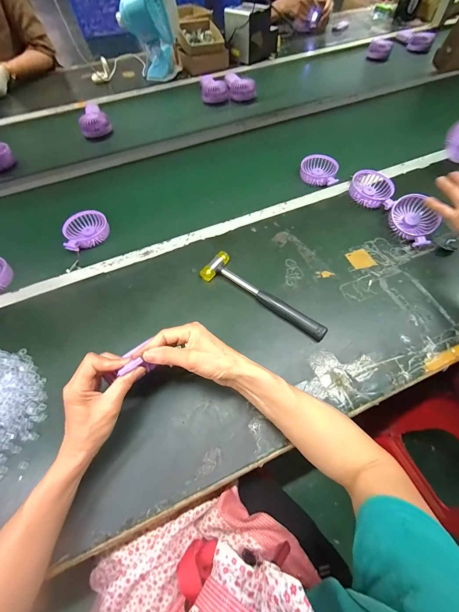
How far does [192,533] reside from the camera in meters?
0.417

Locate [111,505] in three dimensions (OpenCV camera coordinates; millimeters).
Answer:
(-149, 251, 349)

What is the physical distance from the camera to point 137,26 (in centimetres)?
87.5

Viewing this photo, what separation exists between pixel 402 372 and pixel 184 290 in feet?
1.266

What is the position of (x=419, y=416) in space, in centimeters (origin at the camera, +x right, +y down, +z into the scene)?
(53.0, 30.5, 75.3)

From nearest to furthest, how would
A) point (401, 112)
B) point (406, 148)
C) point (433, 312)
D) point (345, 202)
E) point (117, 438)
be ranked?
point (117, 438)
point (433, 312)
point (345, 202)
point (406, 148)
point (401, 112)

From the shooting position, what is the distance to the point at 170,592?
370mm

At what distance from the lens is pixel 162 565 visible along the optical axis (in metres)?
0.377

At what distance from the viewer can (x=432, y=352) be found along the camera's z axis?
434 millimetres

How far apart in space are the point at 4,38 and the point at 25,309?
1.201 m

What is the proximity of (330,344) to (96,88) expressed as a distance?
4.220ft

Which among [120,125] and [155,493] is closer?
[155,493]

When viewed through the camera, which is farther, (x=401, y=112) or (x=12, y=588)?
(x=401, y=112)

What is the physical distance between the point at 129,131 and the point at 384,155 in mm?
763

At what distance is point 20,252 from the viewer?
778mm

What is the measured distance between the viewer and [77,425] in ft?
1.017

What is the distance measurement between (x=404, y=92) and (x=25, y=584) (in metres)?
1.355

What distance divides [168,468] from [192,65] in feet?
4.299

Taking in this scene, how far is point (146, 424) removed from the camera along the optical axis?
39.5 cm

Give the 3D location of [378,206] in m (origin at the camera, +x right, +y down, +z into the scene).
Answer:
(0.322, -0.216, 0.577)

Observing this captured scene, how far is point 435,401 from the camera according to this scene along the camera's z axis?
0.714 meters

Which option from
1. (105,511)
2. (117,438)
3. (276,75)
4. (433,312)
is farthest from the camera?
(276,75)

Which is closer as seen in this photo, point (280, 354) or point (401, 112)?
point (280, 354)
